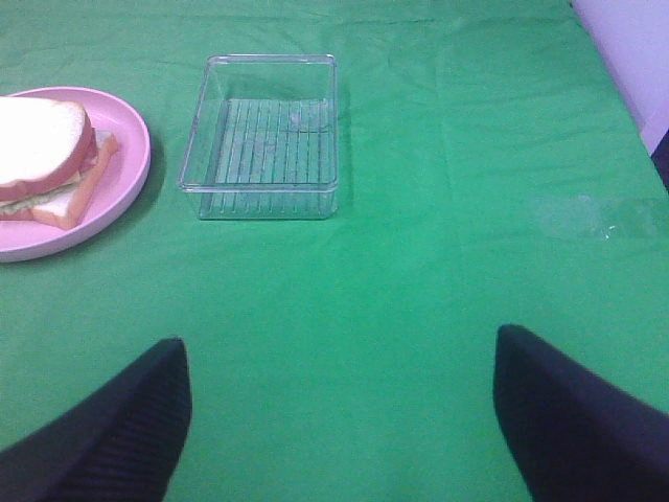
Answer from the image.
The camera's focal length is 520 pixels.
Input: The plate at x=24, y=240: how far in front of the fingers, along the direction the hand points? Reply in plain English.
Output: In the pointing direction, the distance still to close between the jaws and the plate at x=24, y=240 is 0.307 meters.
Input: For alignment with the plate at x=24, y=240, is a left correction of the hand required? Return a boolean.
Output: True
